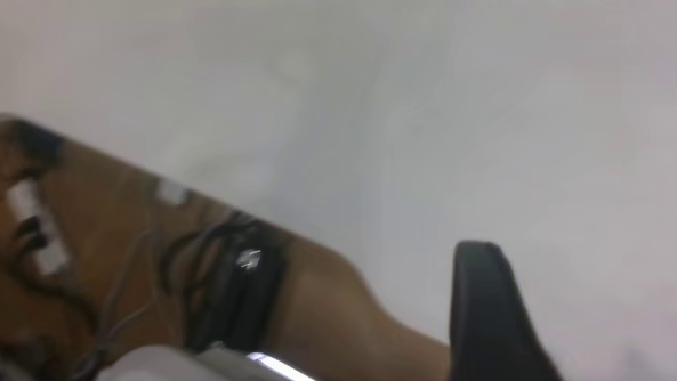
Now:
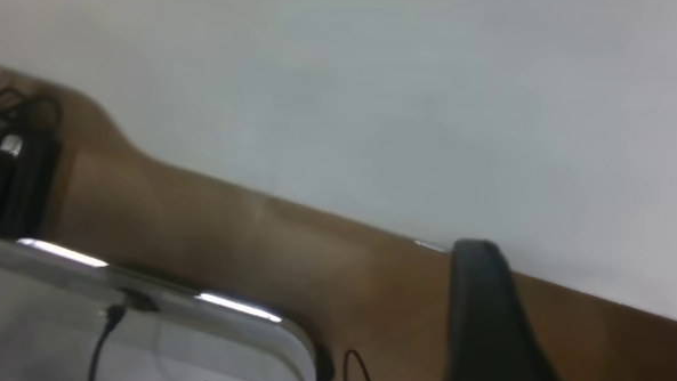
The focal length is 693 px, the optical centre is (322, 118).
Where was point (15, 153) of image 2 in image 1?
[248, 267]
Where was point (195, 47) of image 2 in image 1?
[442, 221]
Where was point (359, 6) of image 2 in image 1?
[602, 192]
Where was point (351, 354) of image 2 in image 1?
out of view
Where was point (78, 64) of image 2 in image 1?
[340, 230]
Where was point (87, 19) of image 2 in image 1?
[350, 191]
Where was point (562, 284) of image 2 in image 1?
out of view
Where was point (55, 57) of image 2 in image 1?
[322, 223]
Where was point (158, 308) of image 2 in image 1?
out of view
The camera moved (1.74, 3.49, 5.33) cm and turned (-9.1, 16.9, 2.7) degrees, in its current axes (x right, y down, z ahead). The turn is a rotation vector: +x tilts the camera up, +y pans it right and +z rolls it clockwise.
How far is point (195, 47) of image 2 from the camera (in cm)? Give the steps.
In image 1: (442, 221)
Lens distortion: small
With the camera's turn undone = (442, 221) rotated by (9.1, -16.9, -2.7) degrees = (237, 108)
Shift in y = 108 - 47 = 61 px
Pixels from centre = 108 - 118 = -10 px
Depth = (focal length · move down - pixels from centre · move ahead) / shift = (693 · 3.49 - (-10) · 5.33) / 61 = (2418.57 - (-53.3)) / 61 = 2471.87 / 61 = 40.5 cm
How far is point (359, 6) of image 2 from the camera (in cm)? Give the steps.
In image 1: (602, 192)
Lens distortion: small
With the camera's turn undone = (602, 192) rotated by (9.1, -16.9, -2.7) degrees = (383, 72)
Shift in y = 72 - 6 = 66 px
Pixels from centre = 72 - 118 = -46 px
Depth = (focal length · move down - pixels from centre · move ahead) / shift = (693 · 3.49 - (-46) · 5.33) / 66 = (2418.57 - (-245.18)) / 66 = 2663.75 / 66 = 40.4 cm
